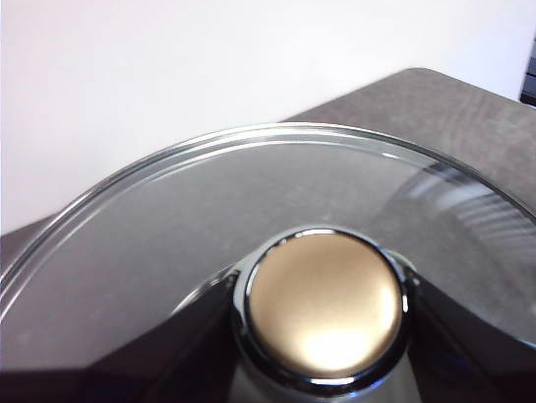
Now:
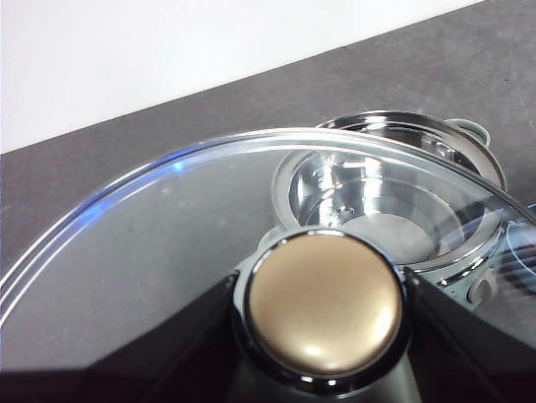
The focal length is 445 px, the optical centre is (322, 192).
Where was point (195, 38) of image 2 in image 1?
[40, 158]
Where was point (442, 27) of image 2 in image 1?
[334, 114]
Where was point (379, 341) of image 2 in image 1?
moved
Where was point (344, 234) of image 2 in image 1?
moved
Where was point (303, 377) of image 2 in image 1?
moved
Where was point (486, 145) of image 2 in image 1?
hidden
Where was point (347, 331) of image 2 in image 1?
moved
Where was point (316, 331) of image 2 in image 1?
moved
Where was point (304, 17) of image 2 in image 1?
[181, 118]
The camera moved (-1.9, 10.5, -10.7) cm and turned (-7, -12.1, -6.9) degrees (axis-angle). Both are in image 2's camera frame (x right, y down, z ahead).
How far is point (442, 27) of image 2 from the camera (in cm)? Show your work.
In image 1: (334, 114)
Lens distortion: small
Corrected for the turn = (334, 114) rotated by (7, 12.1, 6.9) degrees = (445, 61)
Parallax in y = 61 − 27 = 34 px
Pixels from centre = 61 − 192 = -131 px
Depth = (focal length × move down − pixels from centre × move ahead) / parallax = (445 × 10.5 − (-131) × (-10.7)) / 34 = (4672.5 − 1401.7) / 34 = 3270.8 / 34 = 96.2 cm
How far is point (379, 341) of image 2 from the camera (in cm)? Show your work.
In image 1: it moved, so can't triangulate
Depth by eye ≈ 9.0 cm
